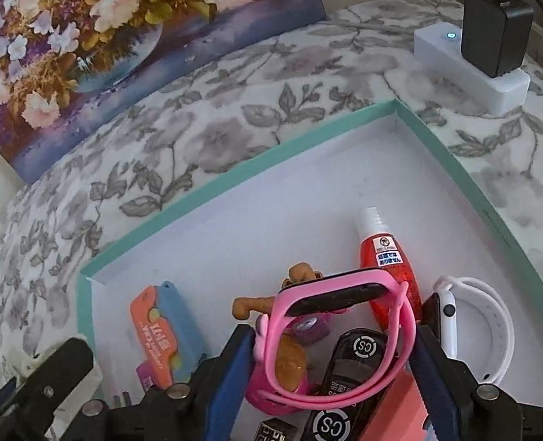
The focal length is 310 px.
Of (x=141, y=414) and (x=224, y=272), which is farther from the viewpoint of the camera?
(x=224, y=272)

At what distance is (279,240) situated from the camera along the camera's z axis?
0.21m

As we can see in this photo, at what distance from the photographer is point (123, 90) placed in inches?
15.51

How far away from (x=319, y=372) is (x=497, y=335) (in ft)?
0.33

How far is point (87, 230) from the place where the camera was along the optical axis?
0.31 metres

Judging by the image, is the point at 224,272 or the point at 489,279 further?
the point at 224,272

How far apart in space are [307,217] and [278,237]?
2.3cm

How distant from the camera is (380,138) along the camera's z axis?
216 mm

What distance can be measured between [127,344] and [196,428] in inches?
7.37

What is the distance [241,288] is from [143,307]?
0.234ft

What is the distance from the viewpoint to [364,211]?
17.9 centimetres

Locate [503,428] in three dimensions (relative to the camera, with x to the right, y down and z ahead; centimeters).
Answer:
(5.0, 4.7, 4.4)

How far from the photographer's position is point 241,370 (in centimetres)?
9.5

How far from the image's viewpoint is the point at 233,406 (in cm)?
8.2

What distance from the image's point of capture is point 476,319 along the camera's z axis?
0.451 feet

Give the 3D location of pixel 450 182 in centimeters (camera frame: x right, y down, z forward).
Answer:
(11.1, -2.6, 17.3)

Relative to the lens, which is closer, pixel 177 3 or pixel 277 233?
pixel 277 233

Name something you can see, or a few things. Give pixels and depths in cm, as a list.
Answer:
- black charger [491,43]: 16.0 cm
- pink smartwatch [339,337]: 15.0 cm
- white smartwatch [474,322]: 13.7 cm
- red tube [382,256]: 15.6 cm
- box [491,219]: 14.1 cm
- pink sticky-note block [387,439]: 9.9 cm
